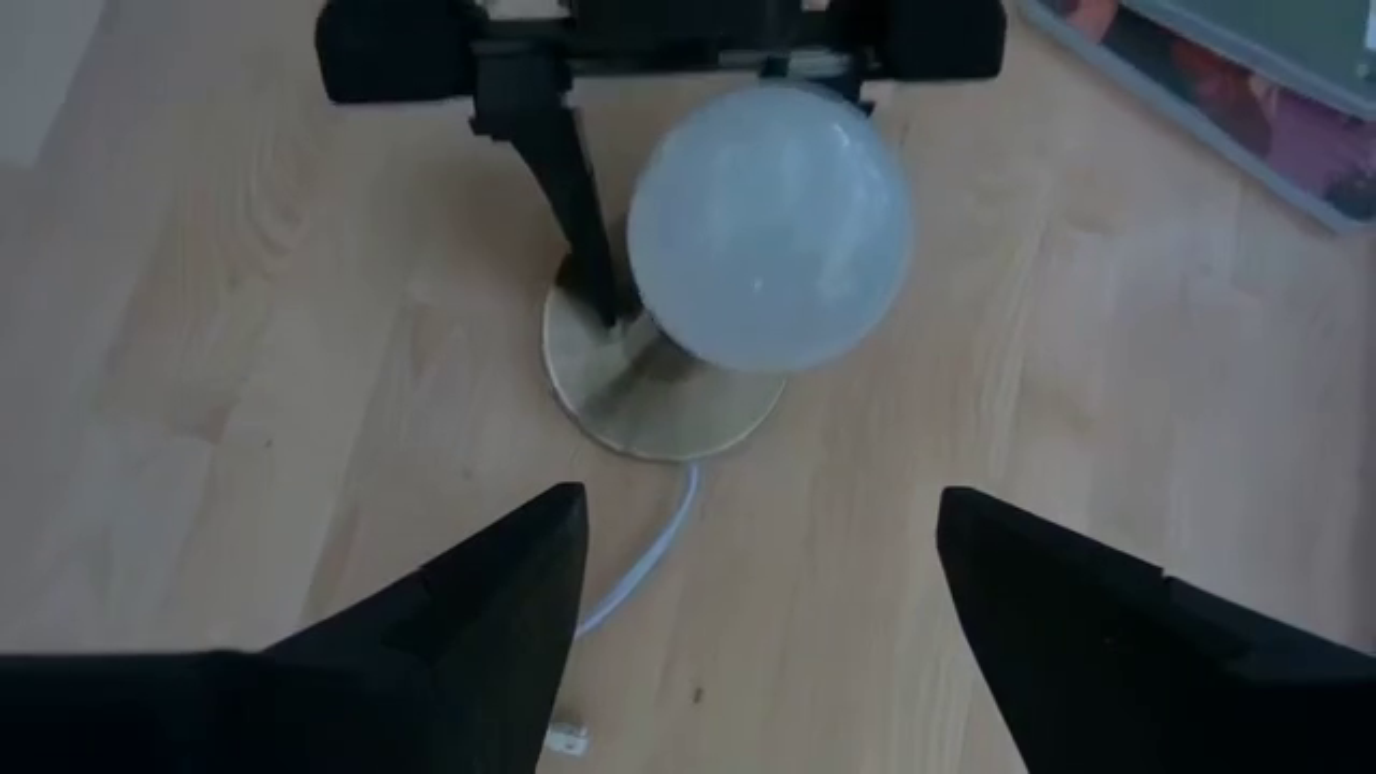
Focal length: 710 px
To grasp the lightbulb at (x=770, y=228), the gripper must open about 7 cm.
